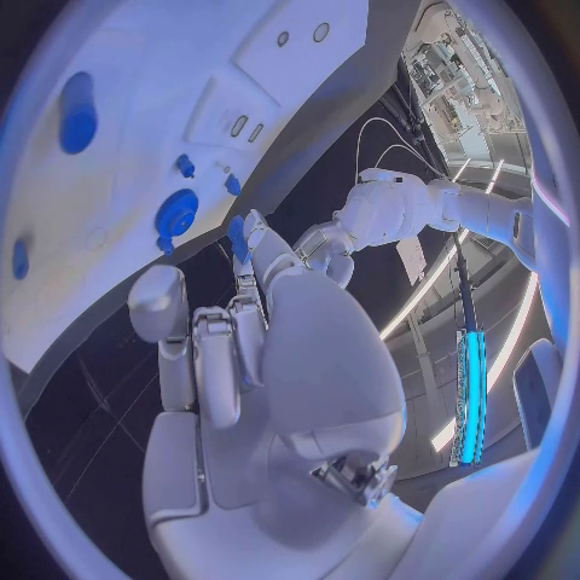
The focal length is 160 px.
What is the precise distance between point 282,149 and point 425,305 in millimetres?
3770

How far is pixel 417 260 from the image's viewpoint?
97.0 centimetres

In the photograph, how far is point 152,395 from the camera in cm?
48.5

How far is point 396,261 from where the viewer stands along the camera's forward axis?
0.97 metres

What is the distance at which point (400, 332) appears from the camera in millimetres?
2366

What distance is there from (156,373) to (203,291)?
0.38 metres

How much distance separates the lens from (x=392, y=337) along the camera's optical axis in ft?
7.74

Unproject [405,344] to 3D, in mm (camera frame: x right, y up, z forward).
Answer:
(2128, -781, 2336)

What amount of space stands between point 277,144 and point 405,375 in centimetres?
318.7

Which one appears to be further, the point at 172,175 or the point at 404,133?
the point at 404,133

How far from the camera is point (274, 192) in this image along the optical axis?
506 millimetres

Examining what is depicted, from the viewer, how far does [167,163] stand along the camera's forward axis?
0.361ft

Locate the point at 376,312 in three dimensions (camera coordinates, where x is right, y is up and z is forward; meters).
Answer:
(0.638, -0.126, 1.021)

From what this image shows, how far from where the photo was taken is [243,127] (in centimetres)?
14.5

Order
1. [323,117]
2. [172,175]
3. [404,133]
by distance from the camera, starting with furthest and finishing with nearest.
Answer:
[404,133] > [323,117] > [172,175]

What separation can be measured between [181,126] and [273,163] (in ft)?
0.84

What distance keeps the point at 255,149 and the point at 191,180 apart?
0.331 ft

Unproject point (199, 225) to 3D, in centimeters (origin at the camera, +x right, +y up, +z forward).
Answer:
(-15.4, 9.4, 26.4)

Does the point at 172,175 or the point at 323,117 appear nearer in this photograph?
the point at 172,175

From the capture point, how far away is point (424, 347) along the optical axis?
1833mm

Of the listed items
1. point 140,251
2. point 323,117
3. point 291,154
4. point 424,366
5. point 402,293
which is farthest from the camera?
point 424,366

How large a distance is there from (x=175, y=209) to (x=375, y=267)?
1.10 meters

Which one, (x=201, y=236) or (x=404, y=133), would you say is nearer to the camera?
(x=201, y=236)
